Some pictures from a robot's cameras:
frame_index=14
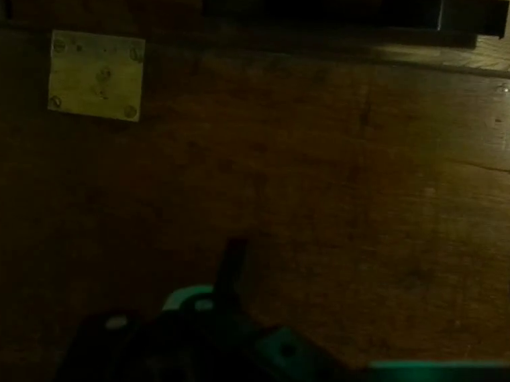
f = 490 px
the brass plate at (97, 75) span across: 7.9 cm
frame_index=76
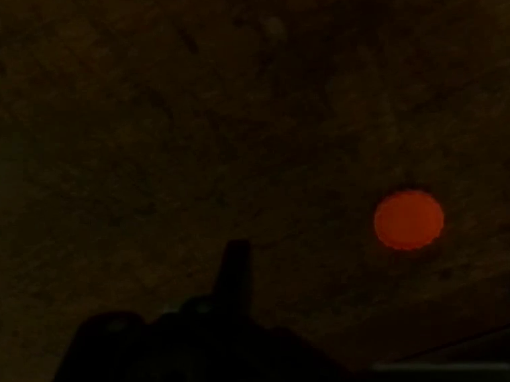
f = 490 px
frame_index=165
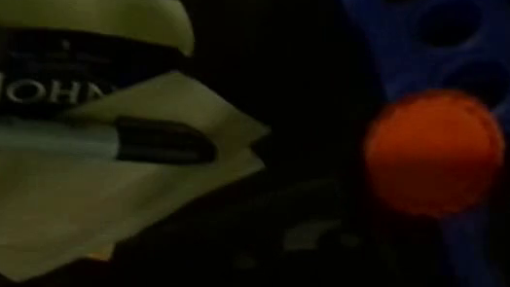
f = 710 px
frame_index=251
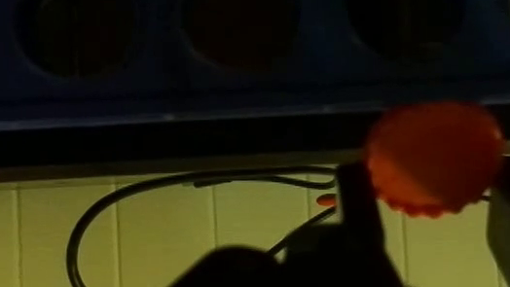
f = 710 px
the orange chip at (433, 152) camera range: 15.9 cm
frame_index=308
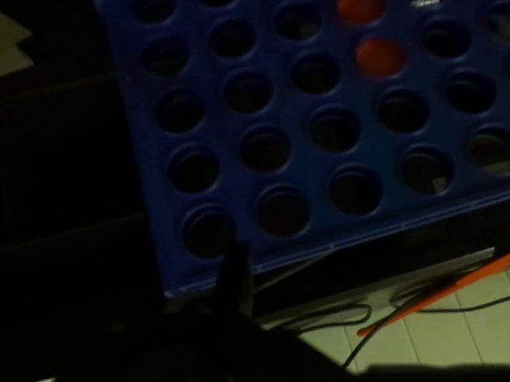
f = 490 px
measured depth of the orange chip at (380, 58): 25.3 cm
